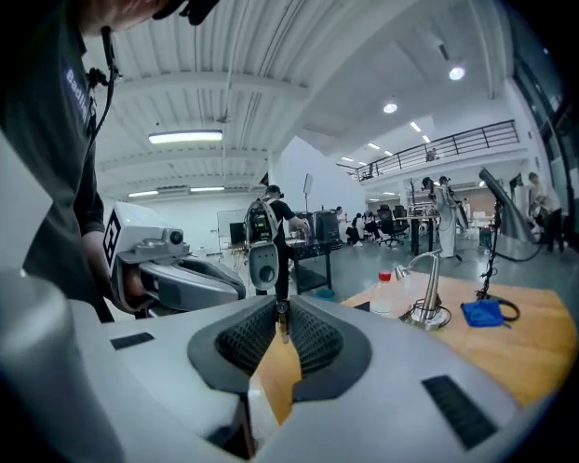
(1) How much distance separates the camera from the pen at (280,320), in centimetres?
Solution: approx. 9.7cm
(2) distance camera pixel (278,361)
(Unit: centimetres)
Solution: approx. 31.6cm
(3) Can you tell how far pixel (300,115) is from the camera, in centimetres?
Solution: approx. 174.5cm
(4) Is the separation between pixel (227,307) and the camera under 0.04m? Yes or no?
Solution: no
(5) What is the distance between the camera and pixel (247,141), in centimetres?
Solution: approx. 256.1cm
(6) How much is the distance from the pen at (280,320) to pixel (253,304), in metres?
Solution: approx. 0.026m
